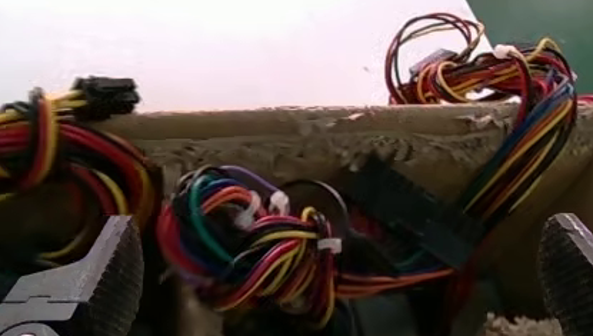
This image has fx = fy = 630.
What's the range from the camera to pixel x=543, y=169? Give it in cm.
It's roughly 24.7 cm from the lens.

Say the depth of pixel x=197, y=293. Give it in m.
0.187 m from the camera.

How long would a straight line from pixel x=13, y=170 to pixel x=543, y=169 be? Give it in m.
roughly 0.192 m

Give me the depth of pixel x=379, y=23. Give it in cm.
Roughly 69.9 cm.

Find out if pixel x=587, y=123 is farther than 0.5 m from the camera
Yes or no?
No.

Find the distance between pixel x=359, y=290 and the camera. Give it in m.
Its depth is about 0.218 m.

